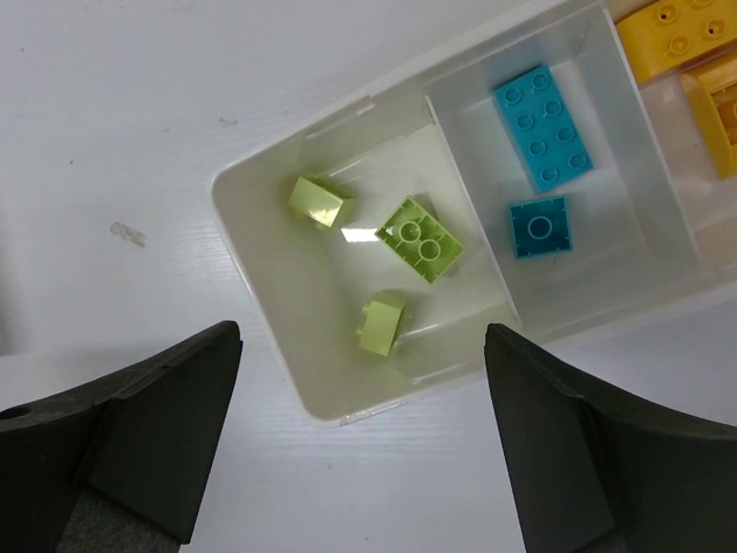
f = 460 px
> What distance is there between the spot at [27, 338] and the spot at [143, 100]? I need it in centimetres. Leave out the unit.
22
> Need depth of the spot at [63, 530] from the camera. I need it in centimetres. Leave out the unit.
7
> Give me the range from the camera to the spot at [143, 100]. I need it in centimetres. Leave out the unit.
33
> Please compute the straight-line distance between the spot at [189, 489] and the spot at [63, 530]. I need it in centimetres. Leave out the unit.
4
